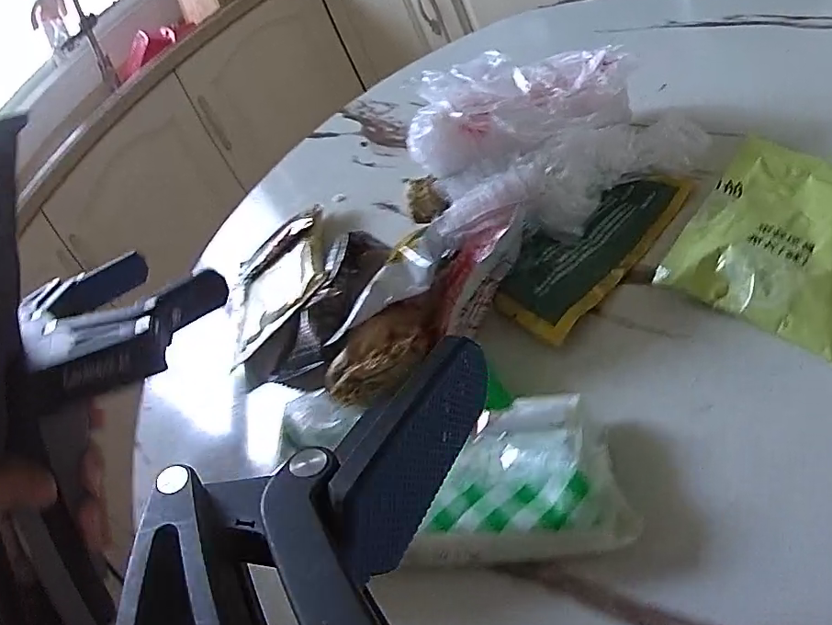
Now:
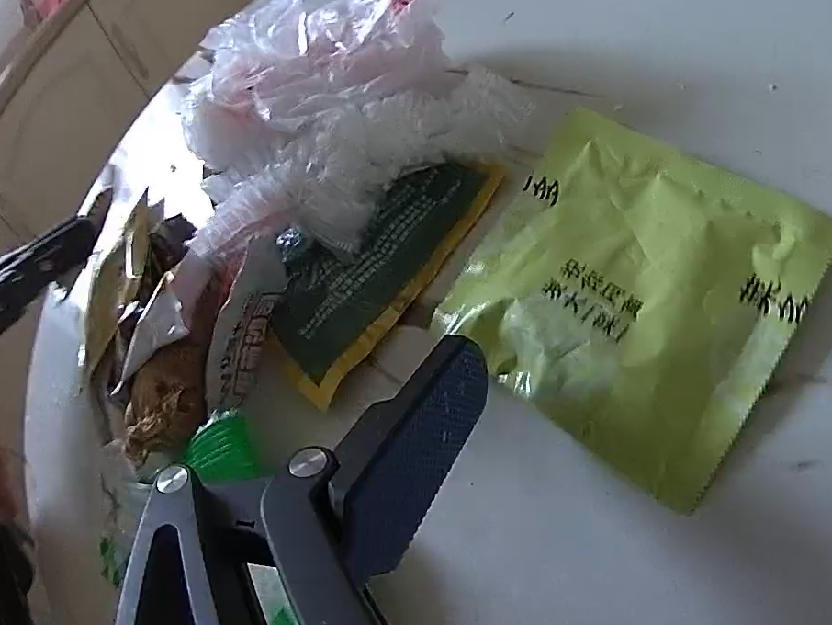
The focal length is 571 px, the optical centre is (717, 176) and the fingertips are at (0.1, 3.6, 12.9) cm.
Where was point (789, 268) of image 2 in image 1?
out of view
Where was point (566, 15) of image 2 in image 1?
[710, 84]
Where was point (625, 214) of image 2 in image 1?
[792, 199]
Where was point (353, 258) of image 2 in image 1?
[577, 240]
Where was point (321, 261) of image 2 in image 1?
[544, 245]
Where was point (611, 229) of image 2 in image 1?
[784, 207]
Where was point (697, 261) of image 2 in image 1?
out of view
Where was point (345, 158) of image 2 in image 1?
[580, 164]
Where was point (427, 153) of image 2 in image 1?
[638, 165]
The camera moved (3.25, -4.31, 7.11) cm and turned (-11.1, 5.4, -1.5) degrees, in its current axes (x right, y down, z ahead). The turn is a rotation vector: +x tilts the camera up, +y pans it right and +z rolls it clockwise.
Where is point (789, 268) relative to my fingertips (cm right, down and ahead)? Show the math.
Same point in image 1: out of view, so can't triangulate
Depth by eye: about 13.6 cm
Right of the camera = (x - centre x) * depth / focal length = (789 - 717) * 13.6 / 571 = 1.7 cm
Down from the camera = (y - centre y) * depth / focal length = (268 - 176) * 13.6 / 571 = 2.2 cm
From the fingertips = (right, down, depth) - fingertips = (1.7, 2.2, 13.6) - (0.1, 3.6, 12.9) = (1.6, -1.4, 0.7) cm
Between the fingers? maybe
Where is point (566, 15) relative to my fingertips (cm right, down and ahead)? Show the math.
Same point in image 1: (710, 84)
Lens distortion: too large to triangulate
Depth by eye: about 22.5 cm
Right of the camera: about -6.3 cm
Down from the camera: about -6.7 cm
From the fingertips = (right, down, depth) - fingertips = (-6.3, -6.7, 22.5) - (0.1, 3.6, 12.9) = (-6.4, -10.3, 9.6) cm
Between the fingers? no
